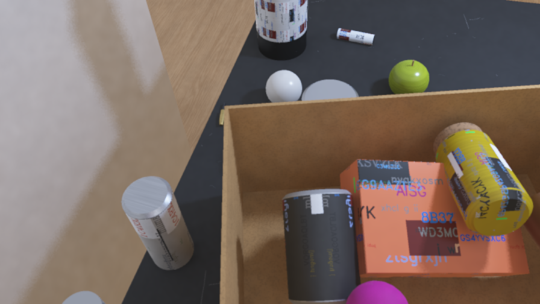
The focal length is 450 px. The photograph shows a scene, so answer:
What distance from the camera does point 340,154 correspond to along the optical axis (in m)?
0.559

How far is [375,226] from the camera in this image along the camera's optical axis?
44.5cm

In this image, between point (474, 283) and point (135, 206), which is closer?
point (135, 206)

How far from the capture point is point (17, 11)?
0.734 metres

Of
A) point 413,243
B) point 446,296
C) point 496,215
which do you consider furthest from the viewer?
point 446,296

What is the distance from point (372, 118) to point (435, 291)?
0.214m

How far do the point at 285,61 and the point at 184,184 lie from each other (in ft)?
0.976

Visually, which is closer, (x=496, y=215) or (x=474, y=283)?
(x=496, y=215)

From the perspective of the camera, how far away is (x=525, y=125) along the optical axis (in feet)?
1.742

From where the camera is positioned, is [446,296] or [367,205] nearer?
[367,205]

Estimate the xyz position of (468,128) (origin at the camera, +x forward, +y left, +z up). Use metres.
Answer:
(0.492, -0.219, 0.026)

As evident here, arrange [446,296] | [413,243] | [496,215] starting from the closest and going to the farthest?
[496,215], [413,243], [446,296]

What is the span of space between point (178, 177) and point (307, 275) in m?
1.149

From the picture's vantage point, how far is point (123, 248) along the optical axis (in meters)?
1.232

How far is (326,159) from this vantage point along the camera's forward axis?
0.566 metres

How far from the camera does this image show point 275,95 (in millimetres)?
681

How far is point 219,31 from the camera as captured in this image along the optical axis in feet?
7.600

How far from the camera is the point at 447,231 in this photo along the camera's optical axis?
456mm

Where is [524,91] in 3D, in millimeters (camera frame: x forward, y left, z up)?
(487, -278, 65)

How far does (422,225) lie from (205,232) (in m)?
0.275

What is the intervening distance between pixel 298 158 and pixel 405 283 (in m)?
0.196

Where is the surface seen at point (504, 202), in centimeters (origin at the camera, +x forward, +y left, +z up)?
(40.9, -21.5, -4.7)

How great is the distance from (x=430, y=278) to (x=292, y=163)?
21.5cm
